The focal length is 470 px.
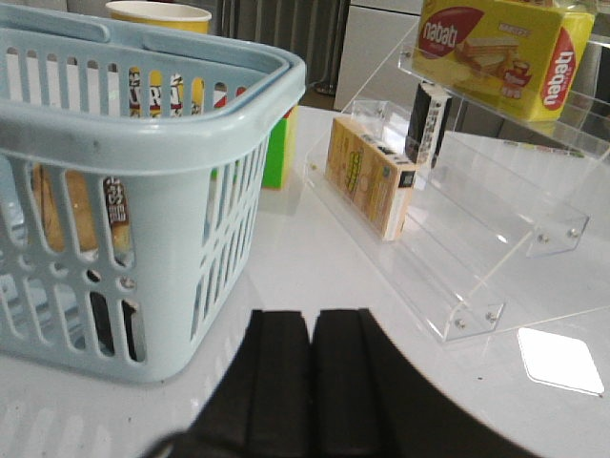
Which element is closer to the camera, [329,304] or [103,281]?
[103,281]

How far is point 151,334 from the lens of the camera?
27.6 cm

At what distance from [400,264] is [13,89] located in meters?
0.396

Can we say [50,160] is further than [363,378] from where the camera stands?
Yes

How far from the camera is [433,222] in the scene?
0.548 metres

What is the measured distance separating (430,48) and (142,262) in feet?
1.379

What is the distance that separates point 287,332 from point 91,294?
206mm

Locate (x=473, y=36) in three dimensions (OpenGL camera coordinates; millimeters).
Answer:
(169, 178, -466)

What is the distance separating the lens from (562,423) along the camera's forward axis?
321 mm

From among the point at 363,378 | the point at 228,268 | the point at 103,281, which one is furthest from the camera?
the point at 228,268

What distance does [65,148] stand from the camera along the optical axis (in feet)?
0.616

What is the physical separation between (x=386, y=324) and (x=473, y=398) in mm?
84

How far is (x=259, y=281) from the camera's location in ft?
1.369

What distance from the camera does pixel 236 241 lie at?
359mm

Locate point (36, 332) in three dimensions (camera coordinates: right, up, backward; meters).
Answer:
(-0.166, -0.072, -0.296)

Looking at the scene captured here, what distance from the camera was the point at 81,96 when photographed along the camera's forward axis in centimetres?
41.0

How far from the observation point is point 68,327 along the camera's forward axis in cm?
28.7

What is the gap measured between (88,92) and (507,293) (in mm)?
421

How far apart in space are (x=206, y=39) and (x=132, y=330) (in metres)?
0.231

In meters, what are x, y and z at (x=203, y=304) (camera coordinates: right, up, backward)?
(-0.065, -0.057, -0.309)

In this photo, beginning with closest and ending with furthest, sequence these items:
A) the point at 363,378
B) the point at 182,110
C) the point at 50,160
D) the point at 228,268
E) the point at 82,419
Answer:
the point at 363,378 → the point at 50,160 → the point at 82,419 → the point at 228,268 → the point at 182,110

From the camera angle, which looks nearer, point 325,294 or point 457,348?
point 457,348

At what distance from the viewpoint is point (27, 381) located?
0.993 ft
